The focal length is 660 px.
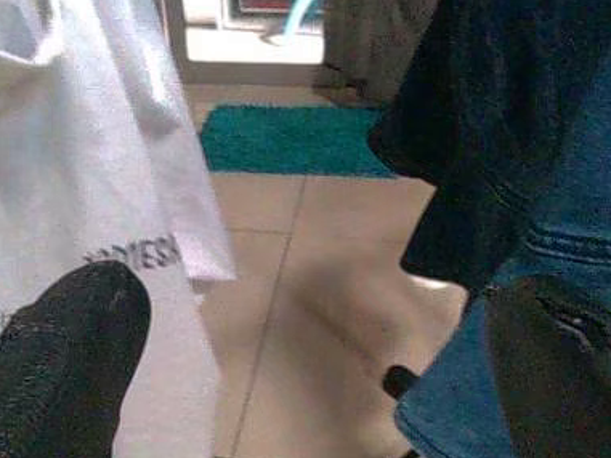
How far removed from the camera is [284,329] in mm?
1134

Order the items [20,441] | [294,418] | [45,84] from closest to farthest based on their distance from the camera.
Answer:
[20,441], [45,84], [294,418]

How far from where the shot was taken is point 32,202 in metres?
0.299

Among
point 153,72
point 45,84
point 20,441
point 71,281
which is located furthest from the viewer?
point 153,72

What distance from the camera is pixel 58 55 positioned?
30.5 cm

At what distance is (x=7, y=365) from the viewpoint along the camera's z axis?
6.8cm

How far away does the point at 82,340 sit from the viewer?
74 millimetres

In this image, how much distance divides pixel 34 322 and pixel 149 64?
0.357 metres

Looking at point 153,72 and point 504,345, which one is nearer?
point 504,345

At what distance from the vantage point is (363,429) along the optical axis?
96.3cm

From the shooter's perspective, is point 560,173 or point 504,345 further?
point 560,173

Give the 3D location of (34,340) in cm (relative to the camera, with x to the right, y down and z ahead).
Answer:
(-3.1, 1.3, 7.2)

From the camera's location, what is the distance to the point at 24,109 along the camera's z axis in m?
0.287

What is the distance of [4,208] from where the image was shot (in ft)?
0.897

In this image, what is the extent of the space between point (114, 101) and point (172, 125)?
8.9 cm

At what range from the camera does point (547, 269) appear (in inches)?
12.80

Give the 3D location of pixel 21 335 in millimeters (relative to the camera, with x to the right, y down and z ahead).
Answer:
(-33, 12, 74)

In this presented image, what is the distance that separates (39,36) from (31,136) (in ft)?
0.150

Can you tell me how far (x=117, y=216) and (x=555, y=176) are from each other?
0.774 feet

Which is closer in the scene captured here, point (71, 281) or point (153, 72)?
point (71, 281)

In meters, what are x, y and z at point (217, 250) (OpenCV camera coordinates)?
(-0.071, 0.018, 0.522)

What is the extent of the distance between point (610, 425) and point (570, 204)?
0.266m

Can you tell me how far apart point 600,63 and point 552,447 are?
0.268 metres
